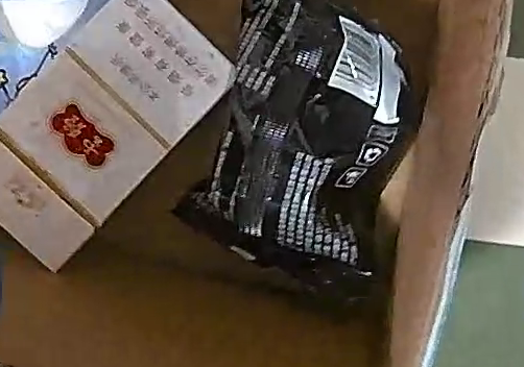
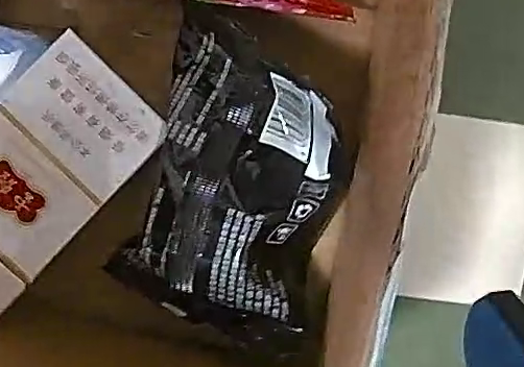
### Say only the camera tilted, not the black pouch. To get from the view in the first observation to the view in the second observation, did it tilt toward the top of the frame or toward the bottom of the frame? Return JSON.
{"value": "toward the top of the frame"}

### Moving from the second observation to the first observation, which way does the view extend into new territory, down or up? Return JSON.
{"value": "down"}

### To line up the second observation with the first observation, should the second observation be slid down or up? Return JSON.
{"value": "up"}

